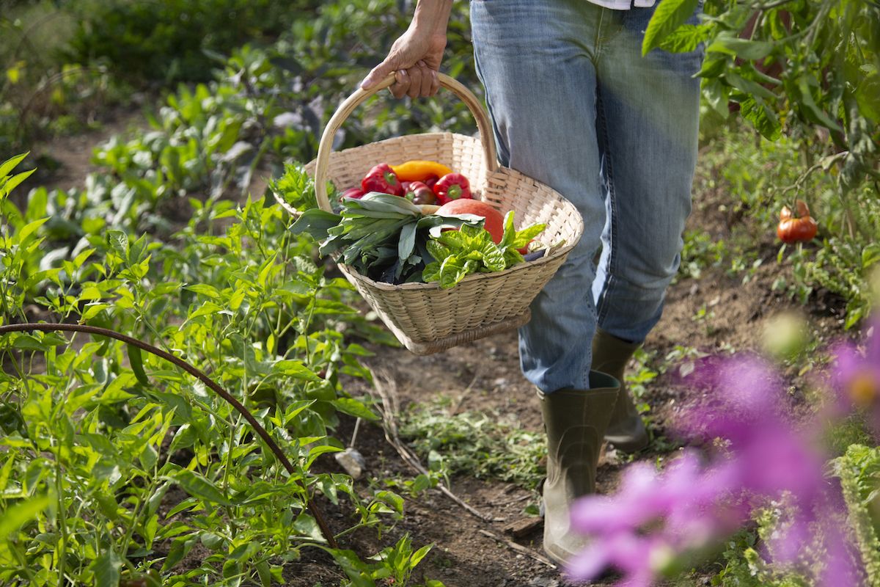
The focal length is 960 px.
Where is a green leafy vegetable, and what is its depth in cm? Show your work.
Position in the image: (378, 236)
Edges: (291, 227), (476, 225)
Apparent size = sqrt((476 - 291)^2 + (227 - 225)^2) = 185 px
Real size: about 26.7 cm
Depth = focal length * real size / apparent size = 960 * 26.7 / 185 = 138.6 cm
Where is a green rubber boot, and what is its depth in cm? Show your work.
Position in the image: (573, 456)
Edges: (554, 560), (590, 371)
Apparent size = sqrt((590 - 554)^2 + (560 - 371)^2) = 192 px
Real size: about 32.4 cm
Depth = focal length * real size / apparent size = 960 * 32.4 / 192 = 162.0 cm
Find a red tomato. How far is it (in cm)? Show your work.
Position in the image: (477, 210)
Edges: (447, 202), (503, 226)
Apparent size = sqrt((503 - 447)^2 + (226 - 202)^2) = 61 px
Real size: about 9.2 cm
Depth = focal length * real size / apparent size = 960 * 9.2 / 61 = 144.8 cm
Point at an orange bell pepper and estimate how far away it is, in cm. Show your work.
Position in the image: (419, 170)
Edges: (391, 170), (450, 169)
Apparent size = sqrt((450 - 391)^2 + (170 - 169)^2) = 59 px
Real size: about 10.1 cm
Depth = focal length * real size / apparent size = 960 * 10.1 / 59 = 164.3 cm
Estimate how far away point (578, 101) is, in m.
1.481
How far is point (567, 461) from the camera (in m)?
1.642
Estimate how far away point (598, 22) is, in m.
1.465
